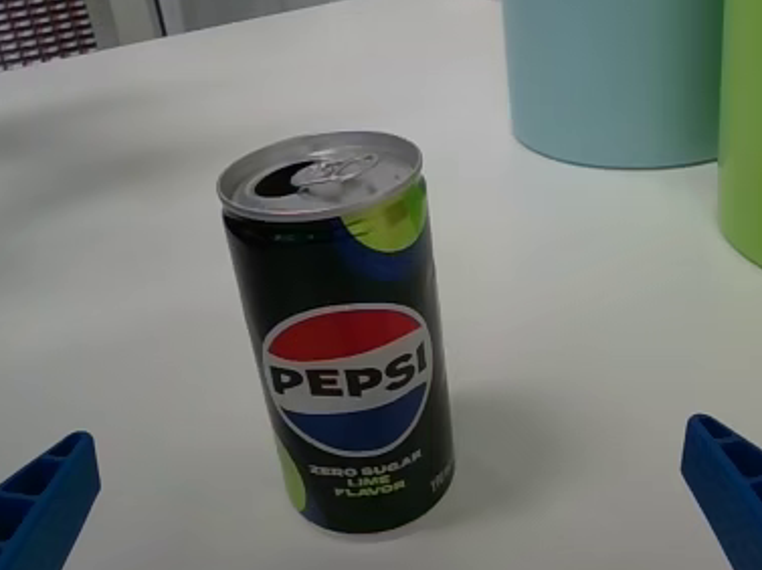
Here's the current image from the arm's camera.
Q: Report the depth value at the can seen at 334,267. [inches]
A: 7.2 in
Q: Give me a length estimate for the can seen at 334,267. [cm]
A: 10.9 cm
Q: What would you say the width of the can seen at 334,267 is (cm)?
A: 4.8 cm
